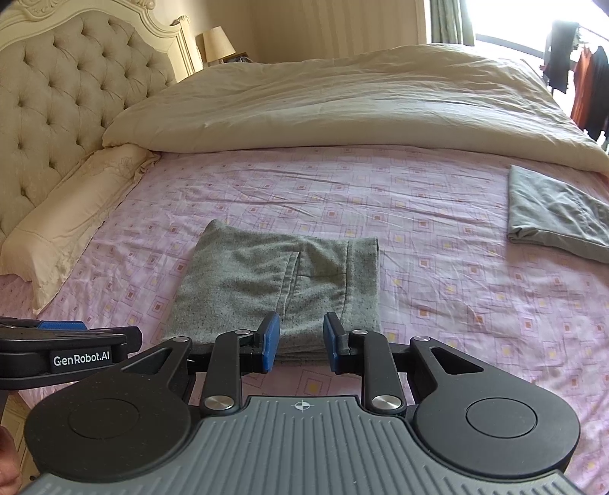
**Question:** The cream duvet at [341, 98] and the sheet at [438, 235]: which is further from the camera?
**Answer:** the cream duvet

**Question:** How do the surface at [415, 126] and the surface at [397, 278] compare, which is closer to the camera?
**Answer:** the surface at [397, 278]

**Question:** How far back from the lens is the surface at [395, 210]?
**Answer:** about 47.2cm

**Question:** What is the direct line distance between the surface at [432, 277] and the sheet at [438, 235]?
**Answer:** about 8.5cm

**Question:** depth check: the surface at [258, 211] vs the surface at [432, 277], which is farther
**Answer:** the surface at [258, 211]

